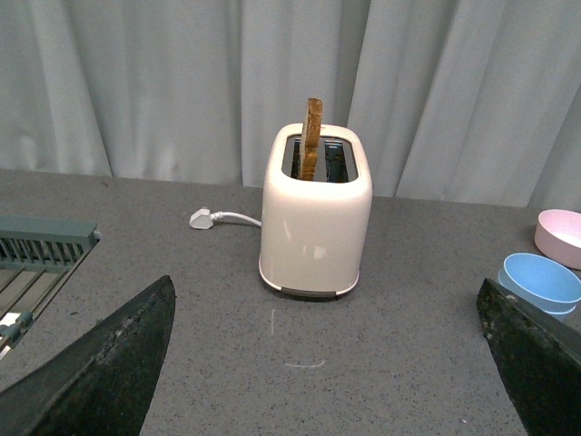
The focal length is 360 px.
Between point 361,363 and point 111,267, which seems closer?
point 361,363

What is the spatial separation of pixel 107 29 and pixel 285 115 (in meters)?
0.325

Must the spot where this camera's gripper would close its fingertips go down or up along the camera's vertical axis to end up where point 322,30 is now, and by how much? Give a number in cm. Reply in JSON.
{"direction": "up", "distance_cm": 32.1}

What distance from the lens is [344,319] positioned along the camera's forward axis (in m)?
0.457

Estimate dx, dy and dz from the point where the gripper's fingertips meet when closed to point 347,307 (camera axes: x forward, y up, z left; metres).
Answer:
(0.372, -0.088, -0.066)

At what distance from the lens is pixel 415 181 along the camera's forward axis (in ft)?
2.286

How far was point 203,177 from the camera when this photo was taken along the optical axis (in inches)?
29.06

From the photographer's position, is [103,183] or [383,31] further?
[103,183]

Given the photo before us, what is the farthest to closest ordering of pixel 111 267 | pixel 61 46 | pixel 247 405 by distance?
pixel 61 46, pixel 111 267, pixel 247 405

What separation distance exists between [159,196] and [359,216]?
427mm

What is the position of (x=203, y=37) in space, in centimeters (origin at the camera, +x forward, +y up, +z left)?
(58.5, 30.2, 14.0)

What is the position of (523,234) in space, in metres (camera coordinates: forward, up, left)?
(0.640, -0.020, -0.415)

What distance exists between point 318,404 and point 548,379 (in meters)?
0.327

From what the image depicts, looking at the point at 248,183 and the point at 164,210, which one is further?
the point at 248,183

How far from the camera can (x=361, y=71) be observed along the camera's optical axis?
574 mm

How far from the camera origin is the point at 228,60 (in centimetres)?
61.0

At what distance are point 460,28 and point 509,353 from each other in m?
0.586

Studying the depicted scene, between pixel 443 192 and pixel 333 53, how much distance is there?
0.340 meters

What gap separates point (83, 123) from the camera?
671 millimetres

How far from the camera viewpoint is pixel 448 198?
2.371 feet

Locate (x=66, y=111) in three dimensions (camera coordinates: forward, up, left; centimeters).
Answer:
(66.2, 20.7, 41.2)

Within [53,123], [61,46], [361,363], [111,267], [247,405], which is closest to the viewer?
[247,405]

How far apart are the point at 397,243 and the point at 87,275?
0.470 metres

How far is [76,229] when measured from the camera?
576 mm

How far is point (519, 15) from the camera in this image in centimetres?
53.8

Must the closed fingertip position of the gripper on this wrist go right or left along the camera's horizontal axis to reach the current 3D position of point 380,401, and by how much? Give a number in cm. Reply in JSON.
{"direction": "right", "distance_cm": 8.4}

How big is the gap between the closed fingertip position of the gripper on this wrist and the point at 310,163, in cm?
31.6
